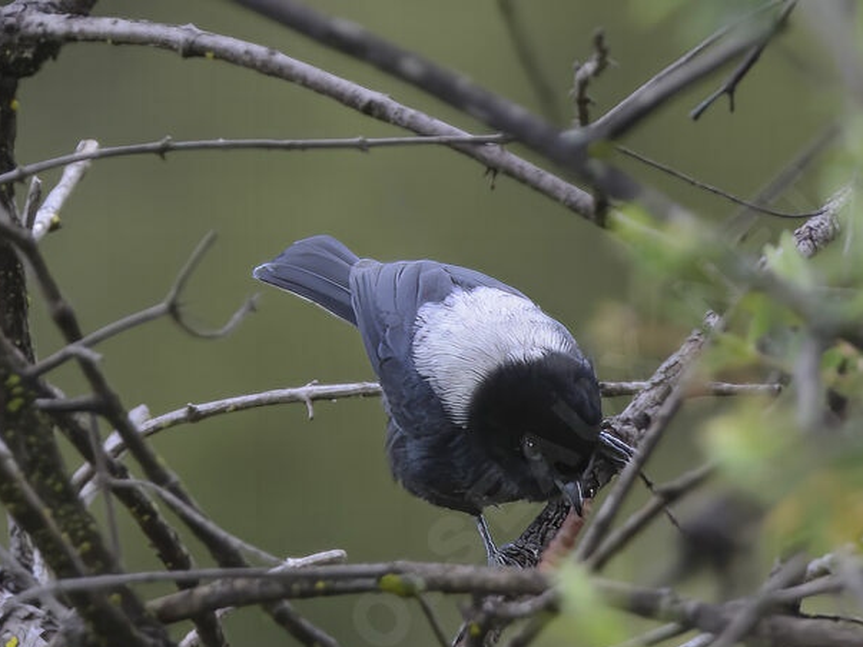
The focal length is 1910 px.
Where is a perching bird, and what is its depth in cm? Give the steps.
Pixel: (461, 378)
Endpoints: (305, 238), (581, 487)
Size in the image = sqrt((581 - 305)^2 + (487 - 238)^2) = 372 px
Actual size ≈ 12.8 cm
Depth = focal length * actual size / size in the image = 1910 * 12.8 / 372 = 65.7 cm
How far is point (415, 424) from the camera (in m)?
0.662
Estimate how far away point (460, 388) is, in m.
0.645
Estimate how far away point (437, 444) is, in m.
0.657
